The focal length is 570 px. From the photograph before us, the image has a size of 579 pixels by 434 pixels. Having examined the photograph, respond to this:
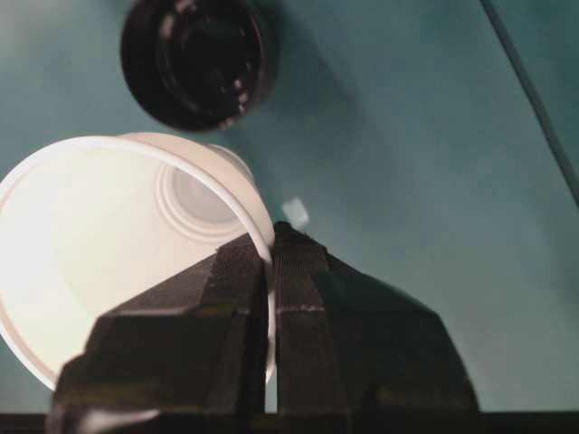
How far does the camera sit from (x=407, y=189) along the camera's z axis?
1.142 ft

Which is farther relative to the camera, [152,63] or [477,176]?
[477,176]

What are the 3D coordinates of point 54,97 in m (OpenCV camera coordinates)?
(-0.156, -0.093, 0.355)

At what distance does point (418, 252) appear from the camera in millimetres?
360

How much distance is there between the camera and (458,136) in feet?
1.096

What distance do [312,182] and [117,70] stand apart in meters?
0.138

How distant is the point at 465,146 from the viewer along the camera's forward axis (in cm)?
33.6

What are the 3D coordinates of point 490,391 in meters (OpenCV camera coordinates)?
(0.130, 0.101, 0.385)

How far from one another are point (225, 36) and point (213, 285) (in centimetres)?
26.8

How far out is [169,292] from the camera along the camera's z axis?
0.077 meters

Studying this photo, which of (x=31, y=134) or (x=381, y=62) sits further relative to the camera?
(x=31, y=134)

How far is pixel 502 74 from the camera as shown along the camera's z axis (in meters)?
0.320

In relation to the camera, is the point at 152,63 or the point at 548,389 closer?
the point at 152,63

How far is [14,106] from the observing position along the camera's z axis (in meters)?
0.359

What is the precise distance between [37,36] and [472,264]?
1.001ft

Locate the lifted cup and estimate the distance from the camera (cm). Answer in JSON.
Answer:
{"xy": [91, 235], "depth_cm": 15.4}

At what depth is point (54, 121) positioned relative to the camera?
0.360 meters

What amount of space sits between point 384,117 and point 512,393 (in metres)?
0.207
